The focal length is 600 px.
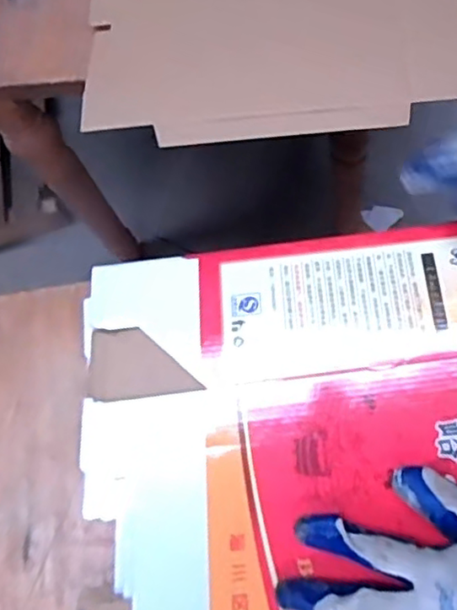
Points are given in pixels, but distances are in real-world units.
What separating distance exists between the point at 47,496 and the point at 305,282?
24.9 centimetres

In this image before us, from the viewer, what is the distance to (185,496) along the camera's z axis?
0.45m

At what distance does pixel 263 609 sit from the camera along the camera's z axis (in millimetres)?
427

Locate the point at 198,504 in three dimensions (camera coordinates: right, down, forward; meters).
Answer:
(-0.015, 0.128, 0.451)

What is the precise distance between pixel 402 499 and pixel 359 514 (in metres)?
0.03

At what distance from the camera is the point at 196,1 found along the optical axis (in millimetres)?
658

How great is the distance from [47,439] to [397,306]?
29.1cm

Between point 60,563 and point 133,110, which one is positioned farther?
point 133,110

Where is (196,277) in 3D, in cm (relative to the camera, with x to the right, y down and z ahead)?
(-2.2, -2.4, 48.0)

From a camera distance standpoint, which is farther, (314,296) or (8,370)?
(8,370)

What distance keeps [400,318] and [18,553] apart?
321 millimetres

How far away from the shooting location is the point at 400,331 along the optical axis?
0.45 meters

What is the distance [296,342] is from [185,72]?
33.9 cm

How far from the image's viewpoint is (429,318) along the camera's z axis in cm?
45.0

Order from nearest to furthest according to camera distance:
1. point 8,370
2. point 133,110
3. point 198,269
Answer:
point 198,269 → point 8,370 → point 133,110

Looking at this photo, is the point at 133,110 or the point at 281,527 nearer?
the point at 281,527

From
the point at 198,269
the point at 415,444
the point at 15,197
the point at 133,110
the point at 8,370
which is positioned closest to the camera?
the point at 415,444

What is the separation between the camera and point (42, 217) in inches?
55.83

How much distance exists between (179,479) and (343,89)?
0.39 meters

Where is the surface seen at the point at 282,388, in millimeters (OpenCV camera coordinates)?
(42, 57, 453)

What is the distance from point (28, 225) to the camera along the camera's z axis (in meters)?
1.43

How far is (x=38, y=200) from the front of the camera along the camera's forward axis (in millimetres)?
1387

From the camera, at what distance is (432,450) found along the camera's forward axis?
429 millimetres
